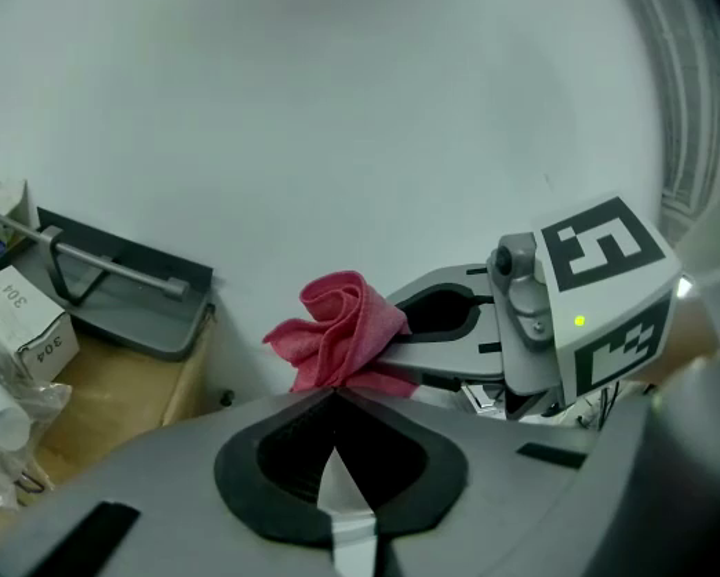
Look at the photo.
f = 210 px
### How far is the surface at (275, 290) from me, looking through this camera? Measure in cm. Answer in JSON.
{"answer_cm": 24.1}

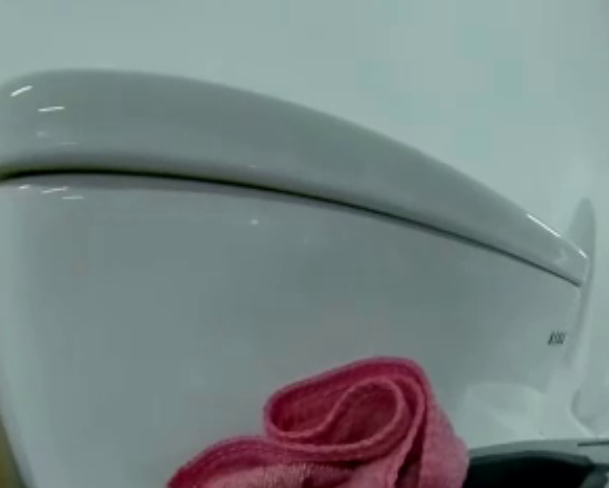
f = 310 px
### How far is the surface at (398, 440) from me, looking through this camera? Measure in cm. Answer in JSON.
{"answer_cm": 9.3}

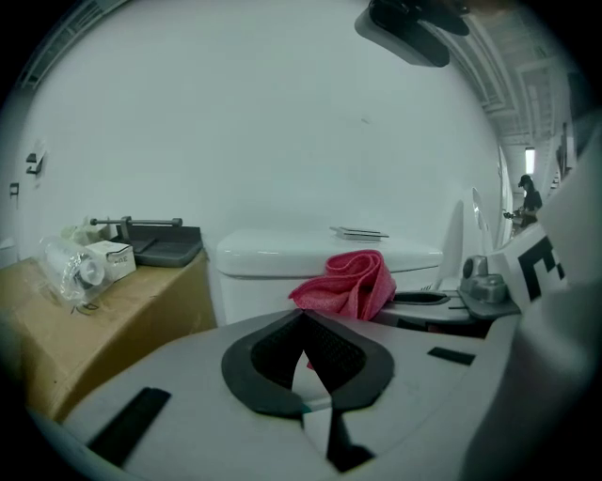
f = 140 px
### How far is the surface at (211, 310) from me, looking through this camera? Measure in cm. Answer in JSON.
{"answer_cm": 31.2}

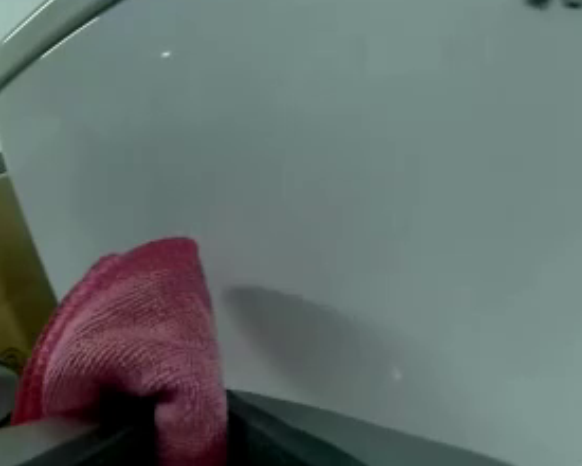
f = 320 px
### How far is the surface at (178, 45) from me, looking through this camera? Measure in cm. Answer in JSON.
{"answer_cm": 10.8}

